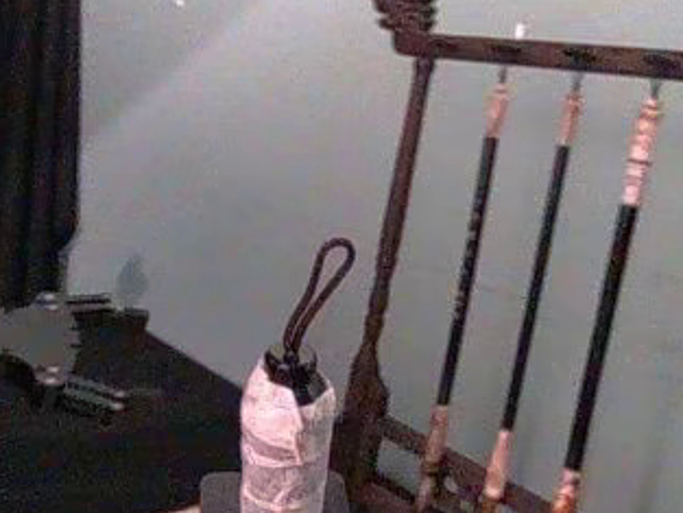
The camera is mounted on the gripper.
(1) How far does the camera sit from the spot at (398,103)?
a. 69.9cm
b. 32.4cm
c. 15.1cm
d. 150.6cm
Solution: a
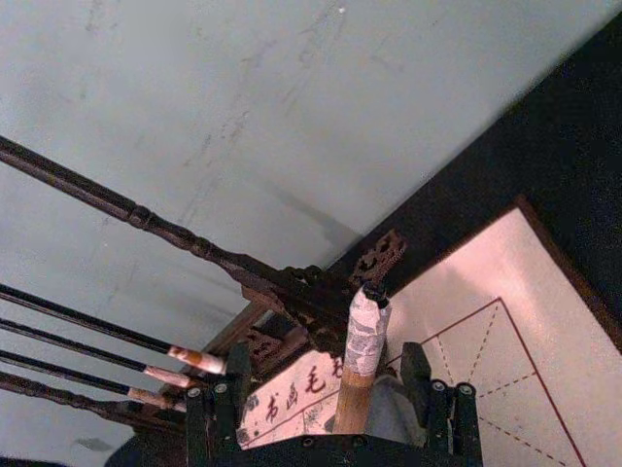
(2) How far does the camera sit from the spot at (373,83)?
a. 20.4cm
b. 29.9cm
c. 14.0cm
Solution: b
